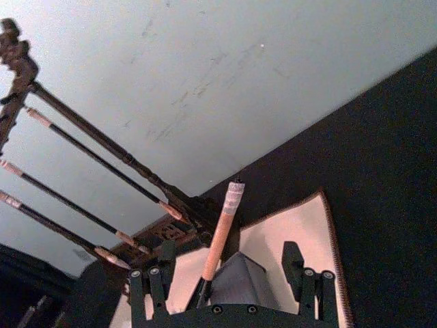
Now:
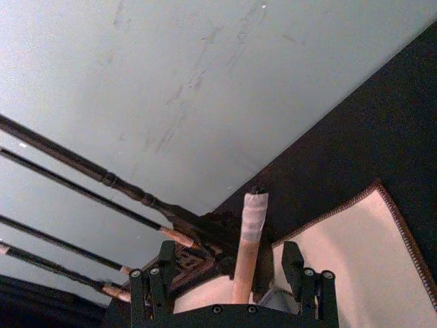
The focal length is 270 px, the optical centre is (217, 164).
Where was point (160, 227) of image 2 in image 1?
[158, 200]
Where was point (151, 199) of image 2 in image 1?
[156, 179]
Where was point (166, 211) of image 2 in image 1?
[165, 189]
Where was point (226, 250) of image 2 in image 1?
[205, 225]
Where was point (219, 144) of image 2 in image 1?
[209, 144]
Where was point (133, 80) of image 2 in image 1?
[148, 80]
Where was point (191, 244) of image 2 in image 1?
[180, 218]
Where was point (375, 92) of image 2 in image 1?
[334, 124]
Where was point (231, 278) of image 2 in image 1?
[207, 246]
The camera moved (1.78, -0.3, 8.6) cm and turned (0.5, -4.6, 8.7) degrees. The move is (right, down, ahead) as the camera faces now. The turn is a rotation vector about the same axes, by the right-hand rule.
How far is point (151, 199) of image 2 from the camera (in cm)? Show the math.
Same point in image 1: (156, 179)
Lens distortion: small
With the camera's turn undone = (156, 179) rotated by (-0.5, 4.6, -8.7) degrees = (181, 188)
Shift in x = 181 - 151 = 30 px
Pixels from centre = 181 - 217 = -36 px
Depth = (focal length × move right - pixels from centre × move ahead) / shift = (270 × 1.78 - (-36) × 8.6) / 30 = (480.6 - (-309.6)) / 30 = 790.2 / 30 = 26.3 cm
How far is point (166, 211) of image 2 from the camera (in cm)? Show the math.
Same point in image 1: (165, 189)
Lens distortion: small
With the camera's turn undone = (165, 189) rotated by (-0.5, 4.6, -8.7) degrees = (192, 197)
Shift in x = 192 - 166 = 26 px
Pixels from centre = 192 - 217 = -25 px
Depth = (focal length × move right - pixels from centre × move ahead) / shift = (270 × 1.78 - (-25) × 8.6) / 26 = (480.6 - (-215)) / 26 = 695.6 / 26 = 26.8 cm
